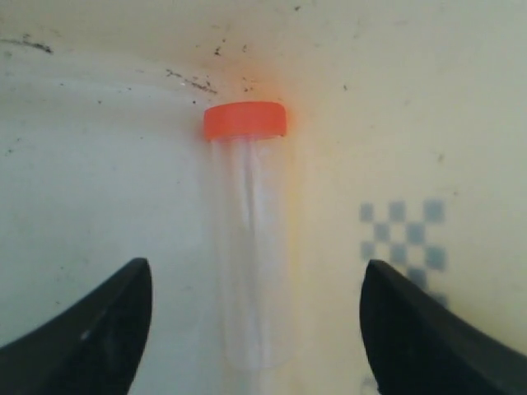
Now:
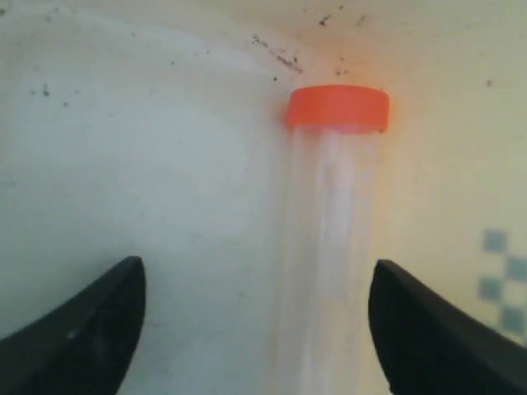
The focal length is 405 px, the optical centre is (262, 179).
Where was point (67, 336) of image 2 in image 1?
on the gripper
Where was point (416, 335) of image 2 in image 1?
on the gripper
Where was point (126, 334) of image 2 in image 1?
on the gripper
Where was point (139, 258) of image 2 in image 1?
on the gripper
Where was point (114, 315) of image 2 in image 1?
on the gripper
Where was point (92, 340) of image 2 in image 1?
on the gripper
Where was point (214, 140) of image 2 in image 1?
[167, 157]
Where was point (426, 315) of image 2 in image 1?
on the gripper
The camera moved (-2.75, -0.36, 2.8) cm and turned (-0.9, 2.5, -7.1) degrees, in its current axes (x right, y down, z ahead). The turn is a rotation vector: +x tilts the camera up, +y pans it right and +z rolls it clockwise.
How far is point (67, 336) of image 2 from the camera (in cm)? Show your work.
In image 1: it moves with the camera, so can't triangulate
Estimated depth ≈ 7.6 cm
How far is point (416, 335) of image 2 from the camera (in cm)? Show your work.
In image 1: it moves with the camera, so can't triangulate
Estimated depth ≈ 9.2 cm
